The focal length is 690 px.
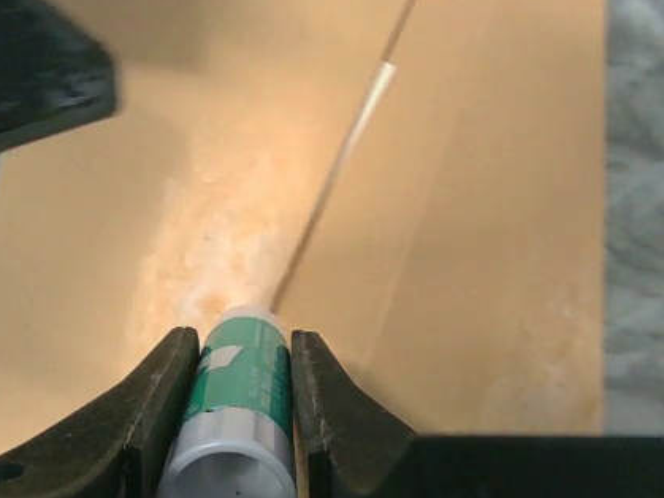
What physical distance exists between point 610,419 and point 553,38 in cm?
9.9

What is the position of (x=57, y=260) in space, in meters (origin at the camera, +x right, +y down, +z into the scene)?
(-0.076, 0.003, 0.185)

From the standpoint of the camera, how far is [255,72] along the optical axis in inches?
6.73

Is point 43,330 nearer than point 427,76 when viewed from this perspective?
No

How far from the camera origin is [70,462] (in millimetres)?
74

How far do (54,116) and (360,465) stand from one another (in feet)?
0.295

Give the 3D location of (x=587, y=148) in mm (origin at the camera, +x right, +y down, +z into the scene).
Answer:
(61, -24, 172)

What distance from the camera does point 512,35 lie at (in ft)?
0.547

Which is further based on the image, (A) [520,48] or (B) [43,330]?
(B) [43,330]

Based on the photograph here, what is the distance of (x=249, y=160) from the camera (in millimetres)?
175

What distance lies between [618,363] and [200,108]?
4.99 inches

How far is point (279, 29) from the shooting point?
6.63 inches

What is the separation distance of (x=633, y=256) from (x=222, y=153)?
0.107 m

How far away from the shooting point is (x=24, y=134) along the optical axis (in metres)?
0.122

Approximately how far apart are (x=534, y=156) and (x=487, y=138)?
0.040ft

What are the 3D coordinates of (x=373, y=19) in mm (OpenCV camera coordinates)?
(9, -55, 167)

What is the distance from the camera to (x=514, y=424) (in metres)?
0.189

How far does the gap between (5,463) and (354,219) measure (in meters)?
0.116

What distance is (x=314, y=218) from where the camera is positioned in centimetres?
17.7

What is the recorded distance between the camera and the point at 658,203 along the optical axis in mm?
175
